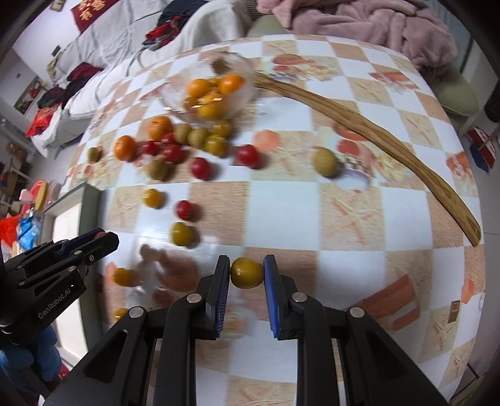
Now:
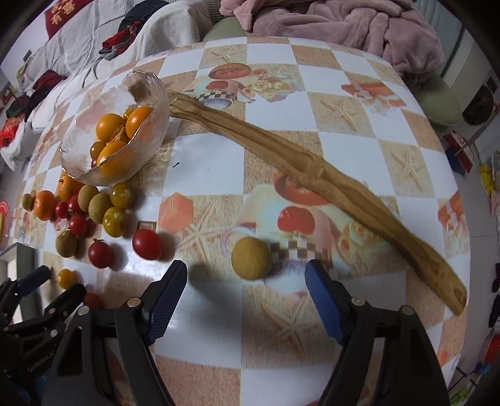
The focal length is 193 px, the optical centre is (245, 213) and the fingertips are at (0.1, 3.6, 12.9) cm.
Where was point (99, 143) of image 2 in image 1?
[191, 98]
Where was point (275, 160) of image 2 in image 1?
[331, 112]
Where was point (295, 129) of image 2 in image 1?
[340, 99]
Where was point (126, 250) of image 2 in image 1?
[222, 167]
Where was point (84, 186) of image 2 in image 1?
[181, 124]
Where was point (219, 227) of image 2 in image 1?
[299, 148]
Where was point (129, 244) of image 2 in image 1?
[226, 161]
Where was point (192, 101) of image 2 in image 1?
[265, 76]
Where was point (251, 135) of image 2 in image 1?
[313, 98]
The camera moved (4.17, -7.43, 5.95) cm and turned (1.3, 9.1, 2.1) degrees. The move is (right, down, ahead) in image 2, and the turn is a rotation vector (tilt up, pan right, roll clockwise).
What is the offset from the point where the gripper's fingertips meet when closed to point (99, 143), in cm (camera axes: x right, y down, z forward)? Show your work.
Match in image 1: (191, 98)
Lens distortion: too large to triangulate
Estimated depth ≈ 15.0 cm
Right of the camera ≈ -15.5 cm
Down from the camera ≈ -7.4 cm
From the fingertips = (right, down, depth) - fingertips = (-15.5, -7.4, 15.0) - (0.1, 3.6, 12.9) = (-15.6, -11.0, 2.1) cm
Would closing now pinch that exact spot? no
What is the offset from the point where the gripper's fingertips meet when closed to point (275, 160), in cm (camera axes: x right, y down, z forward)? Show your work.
Match in image 1: (331, 112)
Lens distortion: too large to triangulate
Estimated depth ≈ 14.0 cm
Right of the camera ≈ 2.3 cm
Down from the camera ≈ -4.0 cm
From the fingertips = (right, down, depth) - fingertips = (2.3, -4.0, 14.0) - (0.1, 3.6, 12.9) = (2.2, -7.6, 1.1) cm
Would closing now pinch that exact spot? no
